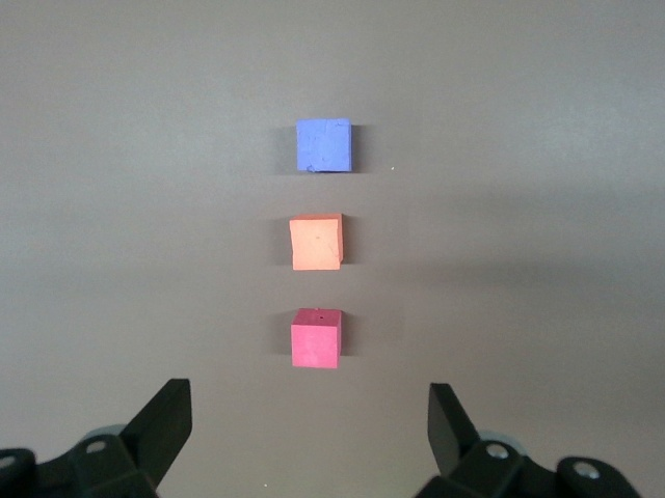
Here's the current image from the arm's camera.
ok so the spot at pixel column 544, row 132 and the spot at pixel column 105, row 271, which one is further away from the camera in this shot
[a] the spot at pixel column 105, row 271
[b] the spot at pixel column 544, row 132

a

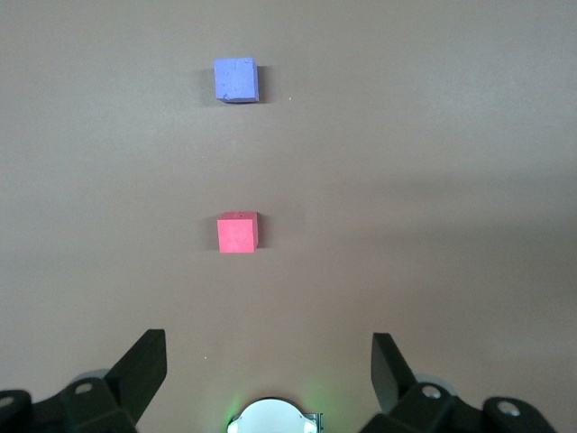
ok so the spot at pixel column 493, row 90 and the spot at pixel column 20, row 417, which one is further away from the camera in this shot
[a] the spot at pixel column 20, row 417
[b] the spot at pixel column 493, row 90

b

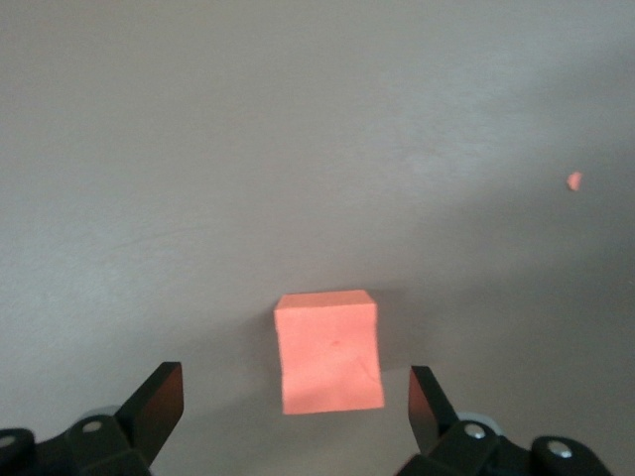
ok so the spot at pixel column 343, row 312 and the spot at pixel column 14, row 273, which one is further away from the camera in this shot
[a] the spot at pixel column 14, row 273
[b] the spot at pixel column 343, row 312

a

